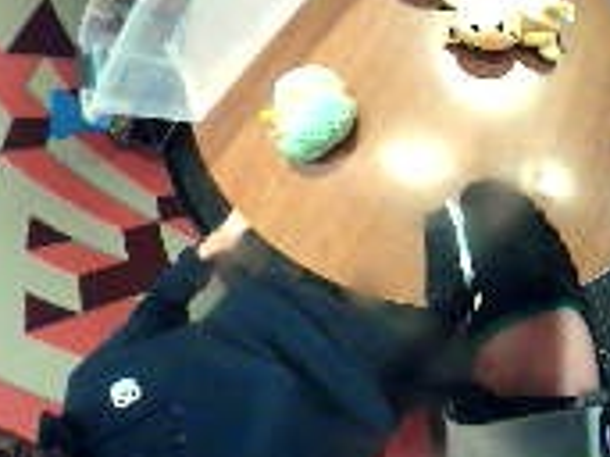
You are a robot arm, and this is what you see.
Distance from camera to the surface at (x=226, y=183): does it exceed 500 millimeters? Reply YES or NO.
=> NO
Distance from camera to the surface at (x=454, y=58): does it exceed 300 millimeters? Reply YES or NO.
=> NO
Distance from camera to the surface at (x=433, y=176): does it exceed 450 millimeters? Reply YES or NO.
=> NO
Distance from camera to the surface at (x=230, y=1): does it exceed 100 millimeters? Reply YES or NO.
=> YES
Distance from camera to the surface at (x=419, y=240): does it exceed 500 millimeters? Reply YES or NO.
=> NO
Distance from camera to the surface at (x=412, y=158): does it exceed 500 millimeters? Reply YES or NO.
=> NO
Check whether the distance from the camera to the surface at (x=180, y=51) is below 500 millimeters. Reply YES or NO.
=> YES
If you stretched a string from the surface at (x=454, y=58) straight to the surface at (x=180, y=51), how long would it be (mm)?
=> 282
